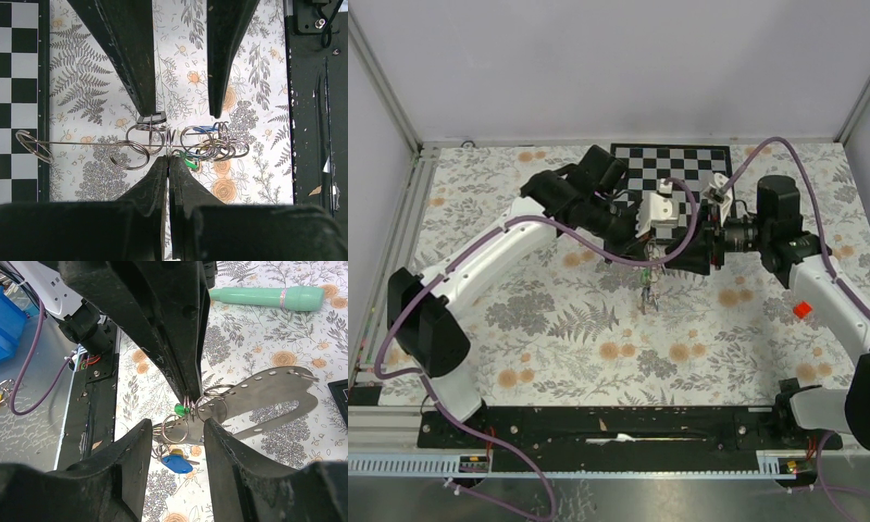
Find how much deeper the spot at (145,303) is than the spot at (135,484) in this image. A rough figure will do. 22 mm
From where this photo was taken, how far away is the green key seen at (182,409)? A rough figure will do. 177 mm
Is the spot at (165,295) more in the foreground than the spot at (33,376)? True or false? true
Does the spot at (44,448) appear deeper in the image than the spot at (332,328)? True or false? true
